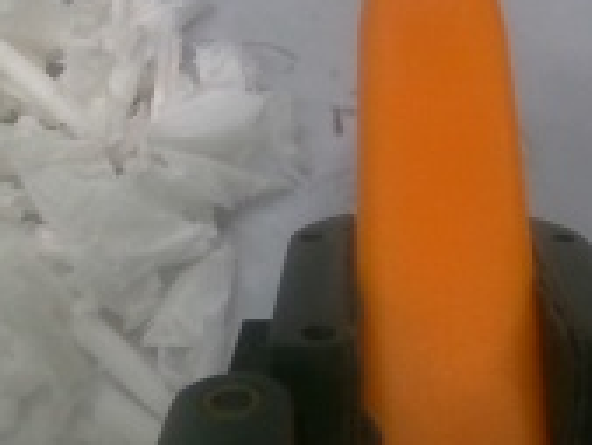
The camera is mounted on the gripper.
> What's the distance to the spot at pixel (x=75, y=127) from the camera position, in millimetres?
184
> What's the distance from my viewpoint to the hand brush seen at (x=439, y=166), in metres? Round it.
0.09
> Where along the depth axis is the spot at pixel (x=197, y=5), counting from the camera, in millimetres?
195
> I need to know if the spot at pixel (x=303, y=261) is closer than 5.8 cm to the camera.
no
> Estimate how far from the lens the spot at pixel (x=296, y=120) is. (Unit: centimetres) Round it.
18
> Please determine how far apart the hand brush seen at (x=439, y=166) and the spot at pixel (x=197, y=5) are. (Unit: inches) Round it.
5
